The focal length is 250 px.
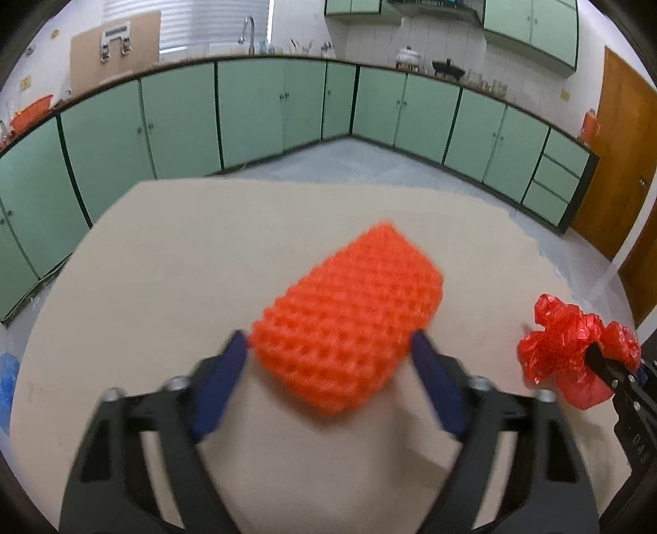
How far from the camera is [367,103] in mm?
1915

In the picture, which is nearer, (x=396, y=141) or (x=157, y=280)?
(x=157, y=280)

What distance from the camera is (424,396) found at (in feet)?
0.420

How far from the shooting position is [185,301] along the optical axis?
16.4 centimetres

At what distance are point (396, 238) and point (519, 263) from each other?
0.180 meters

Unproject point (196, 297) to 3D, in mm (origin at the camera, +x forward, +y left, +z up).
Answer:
(168, 100, -21)

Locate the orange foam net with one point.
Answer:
(349,316)

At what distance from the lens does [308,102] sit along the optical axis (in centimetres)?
159.1

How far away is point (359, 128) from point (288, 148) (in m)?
0.839

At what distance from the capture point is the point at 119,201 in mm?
270

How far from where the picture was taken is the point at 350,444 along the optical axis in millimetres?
108

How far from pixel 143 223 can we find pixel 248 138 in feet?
4.740

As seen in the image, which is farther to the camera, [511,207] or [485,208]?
[511,207]

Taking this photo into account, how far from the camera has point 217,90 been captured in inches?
40.97

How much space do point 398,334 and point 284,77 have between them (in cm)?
178.1

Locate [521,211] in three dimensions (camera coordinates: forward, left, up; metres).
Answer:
(1.564, -1.532, 0.470)

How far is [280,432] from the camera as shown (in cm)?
11.0

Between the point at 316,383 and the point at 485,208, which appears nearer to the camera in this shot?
the point at 316,383
